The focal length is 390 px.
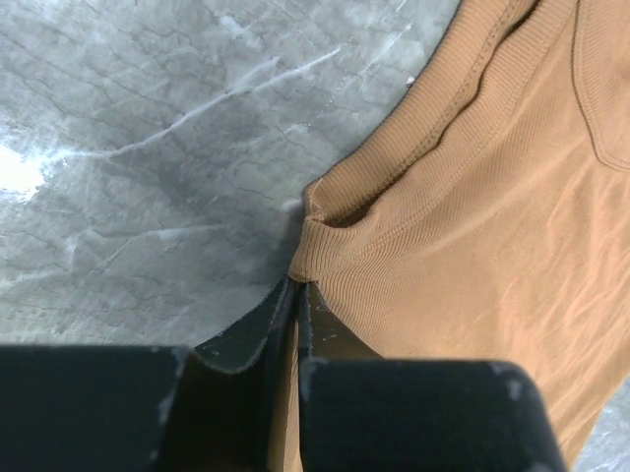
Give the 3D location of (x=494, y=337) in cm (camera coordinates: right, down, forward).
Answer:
(10.8, 5.9, 22.9)

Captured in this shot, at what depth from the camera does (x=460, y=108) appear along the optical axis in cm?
15.5

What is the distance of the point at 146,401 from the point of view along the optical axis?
0.102 feet

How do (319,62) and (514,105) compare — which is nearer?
(319,62)

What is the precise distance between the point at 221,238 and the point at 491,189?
123mm

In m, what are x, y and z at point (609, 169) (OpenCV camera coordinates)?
(0.162, -0.038, 0.208)

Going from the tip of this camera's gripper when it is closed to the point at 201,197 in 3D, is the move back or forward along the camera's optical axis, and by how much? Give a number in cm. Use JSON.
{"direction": "back", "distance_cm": 2.1}

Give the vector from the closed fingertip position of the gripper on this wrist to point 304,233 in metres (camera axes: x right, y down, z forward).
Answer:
(0.003, -0.020, -0.005)

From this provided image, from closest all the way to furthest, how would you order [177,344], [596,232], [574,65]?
[177,344], [574,65], [596,232]

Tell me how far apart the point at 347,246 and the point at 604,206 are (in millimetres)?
173

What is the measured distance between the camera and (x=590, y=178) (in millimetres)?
205

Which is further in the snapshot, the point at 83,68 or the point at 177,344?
the point at 177,344

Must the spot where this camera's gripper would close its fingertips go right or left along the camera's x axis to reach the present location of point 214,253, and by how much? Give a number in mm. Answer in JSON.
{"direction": "left", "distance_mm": 30}

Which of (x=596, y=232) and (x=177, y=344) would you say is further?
(x=596, y=232)

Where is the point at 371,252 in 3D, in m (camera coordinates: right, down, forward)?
(0.024, 0.006, 0.162)

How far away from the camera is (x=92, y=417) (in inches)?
1.19

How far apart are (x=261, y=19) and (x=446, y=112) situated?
0.080 meters

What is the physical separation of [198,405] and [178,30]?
0.345 feet

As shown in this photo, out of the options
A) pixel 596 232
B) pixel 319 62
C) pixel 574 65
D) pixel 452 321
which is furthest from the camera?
pixel 596 232

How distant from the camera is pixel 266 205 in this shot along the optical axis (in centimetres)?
13.9

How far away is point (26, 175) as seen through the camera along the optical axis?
10.5 centimetres

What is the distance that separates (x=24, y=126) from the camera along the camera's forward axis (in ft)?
0.331

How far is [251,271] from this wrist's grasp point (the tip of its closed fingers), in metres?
0.019

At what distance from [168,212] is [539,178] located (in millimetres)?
172

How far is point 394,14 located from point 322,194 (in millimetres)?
66

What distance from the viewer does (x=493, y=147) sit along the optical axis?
0.552 ft

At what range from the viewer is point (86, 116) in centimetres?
10.6
